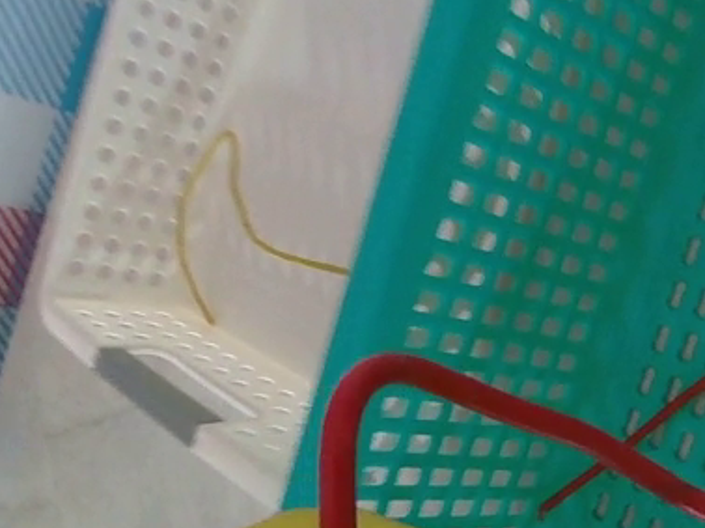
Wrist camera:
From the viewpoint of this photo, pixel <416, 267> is 0.20 m away.
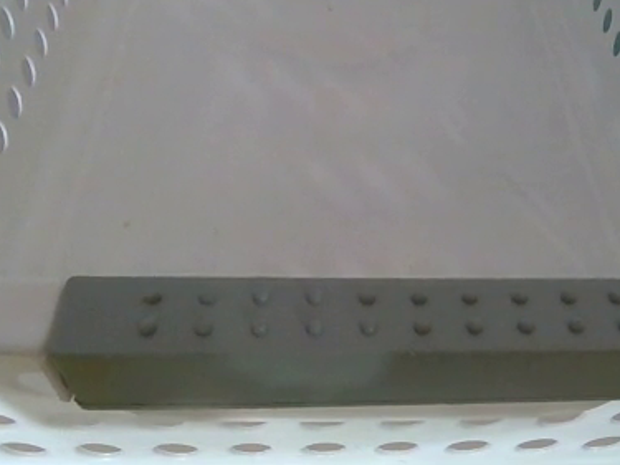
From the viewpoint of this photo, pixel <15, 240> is 0.19 m away.
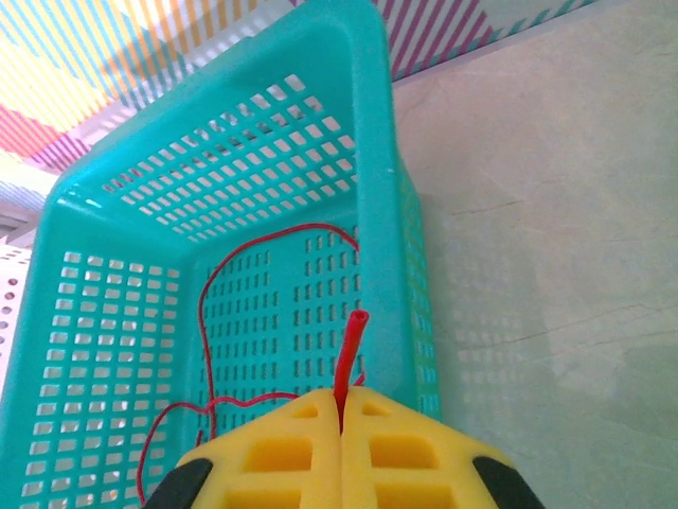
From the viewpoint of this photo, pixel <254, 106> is 0.19 m away.
